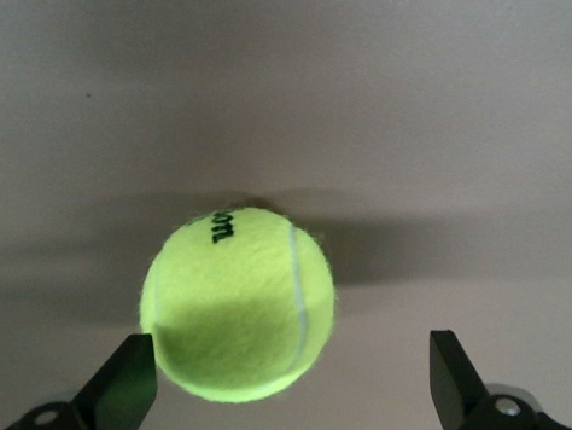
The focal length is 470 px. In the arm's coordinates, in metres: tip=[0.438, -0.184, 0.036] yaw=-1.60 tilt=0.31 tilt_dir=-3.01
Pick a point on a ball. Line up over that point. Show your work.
Ball: pixel (235, 309)
Where the gripper would land: (293, 341)
Offset right in the picture: about -0.017 m
Offset up in the picture: about 0.024 m
Picture right, in the arm's axes = (cos(yaw), sin(yaw)) = (cos(-1.60), sin(-1.60)) = (-0.029, -1.000)
Picture up, in the arm's axes = (-sin(yaw), cos(yaw)) = (1.000, -0.029)
Move = offset right * picture right + offset up * picture up = -0.017 * (-0.029, -1.000) + 0.024 * (1.000, -0.029) = (0.024, 0.016) m
Goal = tip + move = (0.438, -0.184) + (0.024, 0.016) = (0.462, -0.168) m
Distance to move = sqrt(0.024^2 + 0.016^2) = 0.029 m
Lined up already (within 0.02 m)? 0.029 >= 0.02, so no
